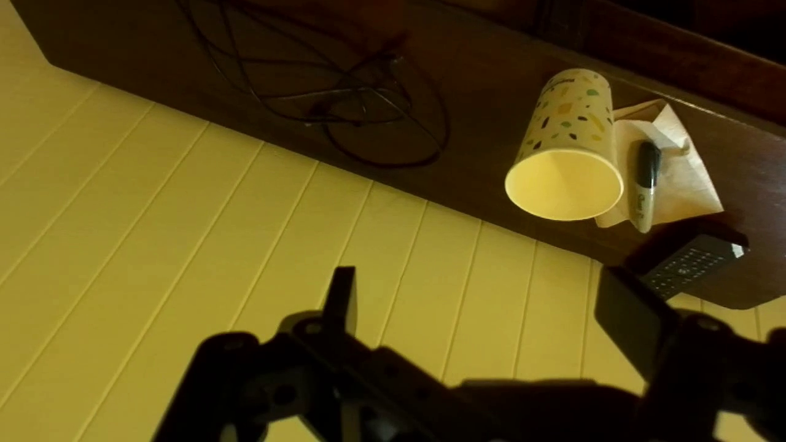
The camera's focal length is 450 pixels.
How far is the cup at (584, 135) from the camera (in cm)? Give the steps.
Physical size ≈ 12.5 cm
Opposite edges: (550, 218), (607, 81)
Size in the image = √((607 − 550)² + (218 − 81)²) = 148 px
Depth = focal length × physical size ÷ size in the image = 450 × 12.5 ÷ 148 = 38.0 cm
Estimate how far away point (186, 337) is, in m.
0.50
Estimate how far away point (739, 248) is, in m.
0.48
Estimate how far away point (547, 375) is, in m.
0.55
